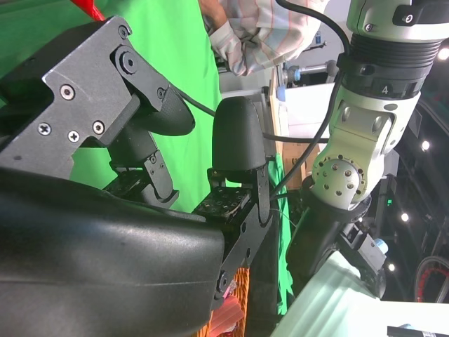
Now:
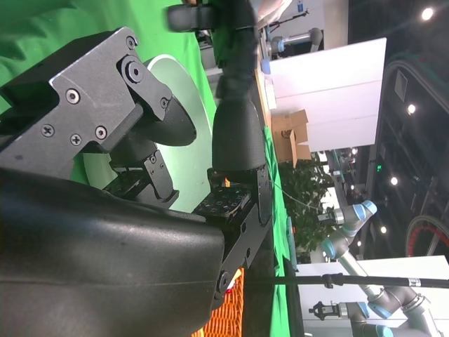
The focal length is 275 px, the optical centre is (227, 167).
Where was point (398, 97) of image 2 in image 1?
[412, 133]
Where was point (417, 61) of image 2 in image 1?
[432, 98]
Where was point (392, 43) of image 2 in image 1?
hidden
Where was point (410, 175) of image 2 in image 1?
[422, 212]
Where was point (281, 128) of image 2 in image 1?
[292, 155]
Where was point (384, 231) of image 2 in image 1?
[392, 269]
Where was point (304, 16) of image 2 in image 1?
[321, 48]
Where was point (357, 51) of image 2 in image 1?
hidden
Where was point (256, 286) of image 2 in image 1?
[256, 321]
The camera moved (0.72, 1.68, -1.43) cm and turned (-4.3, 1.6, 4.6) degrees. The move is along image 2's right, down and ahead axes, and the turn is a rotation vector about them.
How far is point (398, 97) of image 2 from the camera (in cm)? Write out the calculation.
In image 1: (412, 133)
Lens distortion: small
Without the rotation = (412, 133) rotated by (4.3, -1.6, -4.6) degrees = (399, 98)
Disparity in x = 399 − 398 = 1 px, too small to triangulate
Estimated depth ≈ 381.1 cm
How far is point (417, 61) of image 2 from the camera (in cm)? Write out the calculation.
In image 1: (432, 98)
Lens distortion: small
Without the rotation = (432, 98) rotated by (4.3, -1.6, -4.6) degrees = (418, 61)
Disparity in x = 418 − 417 = 1 px, too small to triangulate
Estimated depth ≈ 334.3 cm
